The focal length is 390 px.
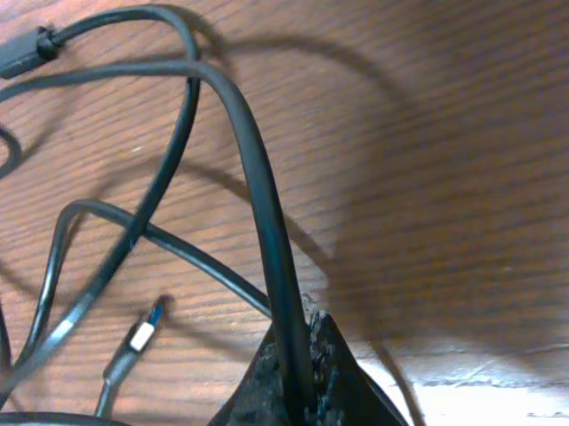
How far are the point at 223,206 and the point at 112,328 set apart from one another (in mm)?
74

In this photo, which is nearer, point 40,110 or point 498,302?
point 498,302

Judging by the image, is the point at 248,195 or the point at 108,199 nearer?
the point at 248,195

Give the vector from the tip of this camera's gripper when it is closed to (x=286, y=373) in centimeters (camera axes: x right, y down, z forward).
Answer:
(-0.2, -0.6, -2.7)

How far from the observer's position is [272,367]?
2.80 inches

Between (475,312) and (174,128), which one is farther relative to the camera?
(174,128)

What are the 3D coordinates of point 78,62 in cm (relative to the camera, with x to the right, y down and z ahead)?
(-8.6, -6.3, 16.2)

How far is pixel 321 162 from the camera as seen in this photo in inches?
4.71

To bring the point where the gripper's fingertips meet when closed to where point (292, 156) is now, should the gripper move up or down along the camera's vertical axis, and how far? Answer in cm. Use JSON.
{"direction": "up", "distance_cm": 5.3}

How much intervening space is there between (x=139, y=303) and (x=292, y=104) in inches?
3.80

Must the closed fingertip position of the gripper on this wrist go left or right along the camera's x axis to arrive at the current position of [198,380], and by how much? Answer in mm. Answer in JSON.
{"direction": "left", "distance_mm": 34}

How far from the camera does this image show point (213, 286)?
138 millimetres

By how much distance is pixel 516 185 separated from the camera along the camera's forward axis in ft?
0.321

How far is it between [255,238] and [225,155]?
0.100 ft

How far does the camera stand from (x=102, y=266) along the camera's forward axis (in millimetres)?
160

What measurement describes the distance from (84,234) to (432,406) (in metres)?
0.145

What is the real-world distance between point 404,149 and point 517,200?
3.2 centimetres

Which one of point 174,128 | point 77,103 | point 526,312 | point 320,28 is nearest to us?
point 526,312

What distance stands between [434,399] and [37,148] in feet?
0.613

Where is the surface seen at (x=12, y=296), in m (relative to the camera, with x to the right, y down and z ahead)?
(-0.129, 0.040, 0.185)

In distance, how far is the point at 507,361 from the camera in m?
0.100

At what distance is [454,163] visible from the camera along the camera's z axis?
104 millimetres

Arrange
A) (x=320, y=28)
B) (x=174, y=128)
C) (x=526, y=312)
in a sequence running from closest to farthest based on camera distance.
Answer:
(x=526, y=312) → (x=320, y=28) → (x=174, y=128)

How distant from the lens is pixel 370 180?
114 mm

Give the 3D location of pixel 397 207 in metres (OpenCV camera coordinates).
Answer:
(0.033, -0.002, 0.111)

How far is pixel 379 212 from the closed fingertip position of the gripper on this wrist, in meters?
0.047

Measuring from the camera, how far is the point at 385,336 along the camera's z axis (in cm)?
11.3
